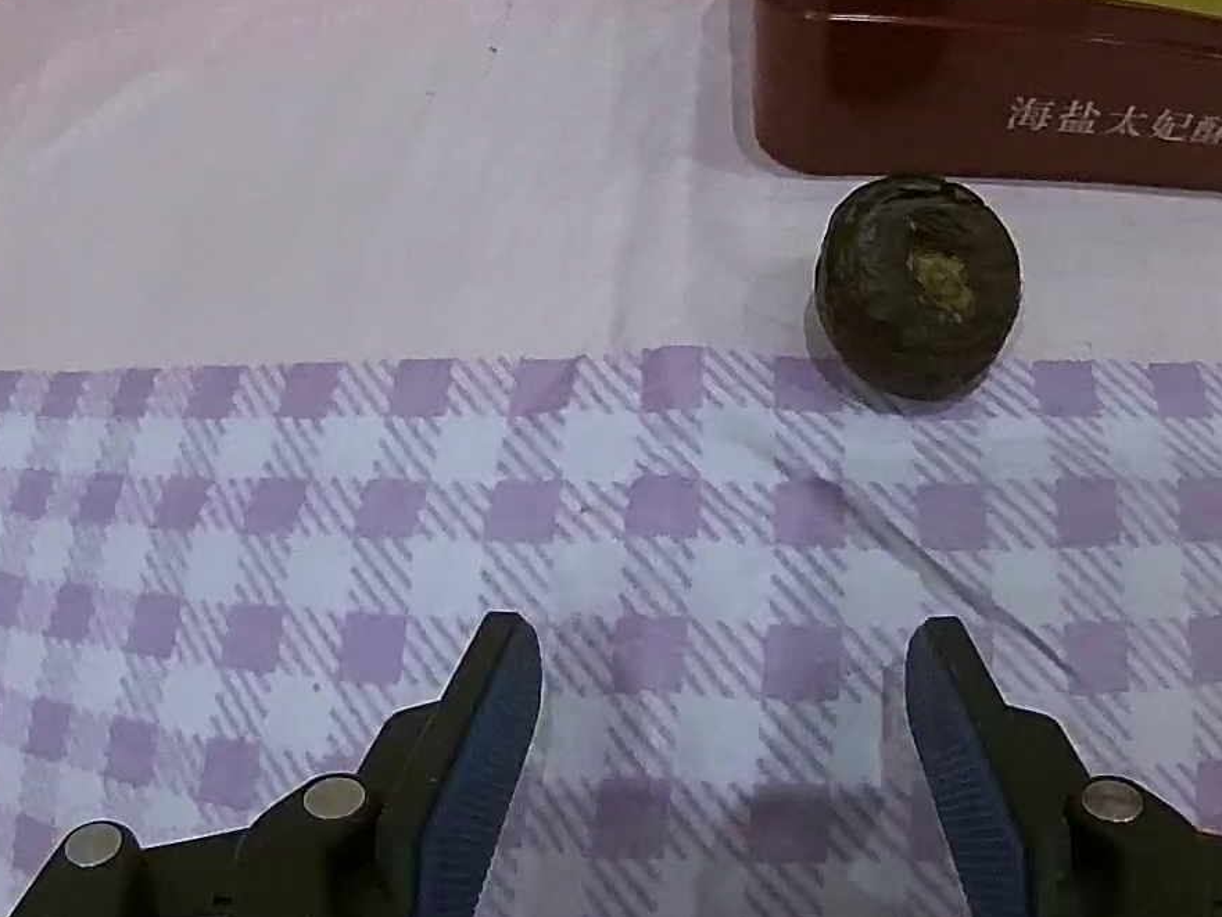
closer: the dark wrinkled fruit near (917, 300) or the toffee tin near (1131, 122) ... dark wrinkled fruit
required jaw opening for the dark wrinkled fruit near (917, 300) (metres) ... 0.036
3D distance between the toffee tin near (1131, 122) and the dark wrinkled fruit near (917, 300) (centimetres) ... 7.7
